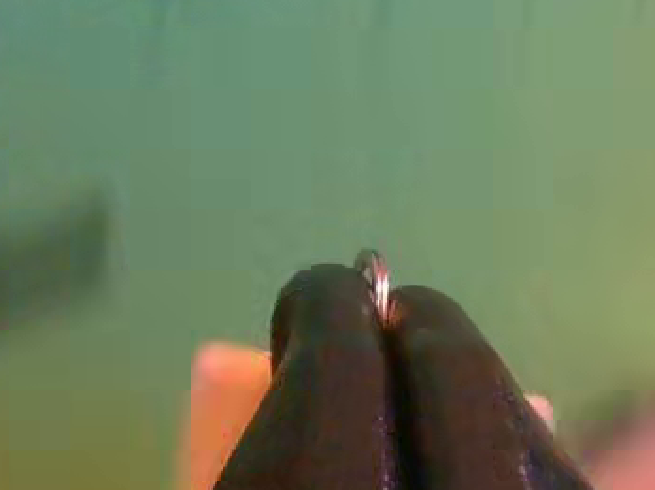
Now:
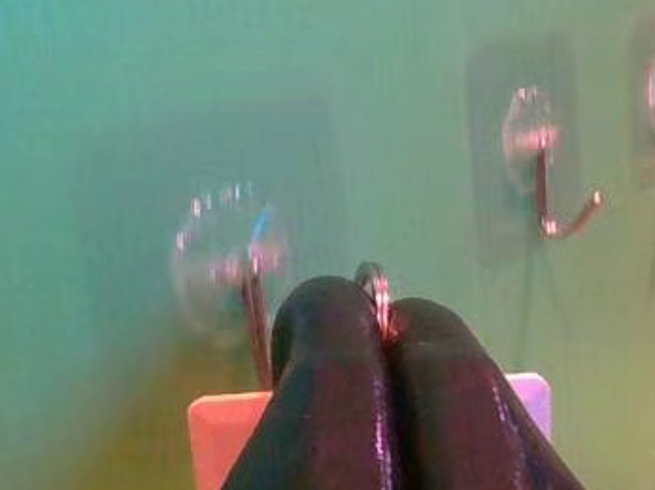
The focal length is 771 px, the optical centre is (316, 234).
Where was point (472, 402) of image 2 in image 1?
on the gripper
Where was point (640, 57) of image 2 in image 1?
out of view
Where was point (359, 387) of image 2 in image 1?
on the gripper
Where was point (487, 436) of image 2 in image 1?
on the gripper
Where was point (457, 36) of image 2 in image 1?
out of view
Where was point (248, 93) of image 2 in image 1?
out of view
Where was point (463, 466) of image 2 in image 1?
on the gripper
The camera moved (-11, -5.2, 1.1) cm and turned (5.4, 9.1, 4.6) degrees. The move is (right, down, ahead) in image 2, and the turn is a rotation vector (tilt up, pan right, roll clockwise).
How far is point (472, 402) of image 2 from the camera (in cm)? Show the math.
Same point in image 1: it moves with the camera, so can't triangulate
Depth: about 7.2 cm
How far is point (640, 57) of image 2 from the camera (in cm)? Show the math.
Same point in image 1: out of view, so can't triangulate
Depth: about 24.5 cm
